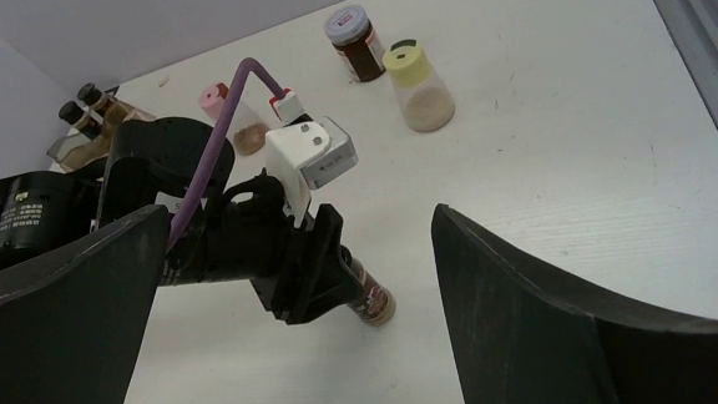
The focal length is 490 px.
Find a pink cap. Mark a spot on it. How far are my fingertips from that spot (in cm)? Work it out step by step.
Where the fingertips would meet: at (298, 219), depth ≈ 14.9 cm
Pink cap: at (212, 97), depth ≈ 68.3 cm
Forward = object depth − fingertip depth = 68.3 − 14.9 = 53.4 cm
Right of the fingertips ≈ -14.3 cm
Down from the fingertips ≈ -11.0 cm
Total distance = √(forward² + right² + down²) = √(53.4² + (-14.3)² + (-11.0)²) = 56.4 cm
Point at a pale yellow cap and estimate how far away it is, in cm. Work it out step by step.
Location: (406, 62)
Edges: (396, 43), (417, 84)
Span in pixels = √((417 − 396)² + (84 − 43)²) = 46 px
True span ≈ 5.3 cm
Distance from the camera = focal length × true span ÷ span in pixels = 490 × 5.3 ÷ 46 = 56.5 cm
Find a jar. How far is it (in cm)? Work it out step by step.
Location: (350, 31)
Edges: (339, 10), (375, 77)
Span in pixels = √((375 − 339)² + (77 − 10)²) = 76 px
True span ≈ 10.6 cm
Distance from the camera = focal length × true span ÷ span in pixels = 490 × 10.6 ÷ 76 = 68.3 cm
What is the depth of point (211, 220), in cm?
31.0
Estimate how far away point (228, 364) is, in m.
0.545
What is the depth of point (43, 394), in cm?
8.4
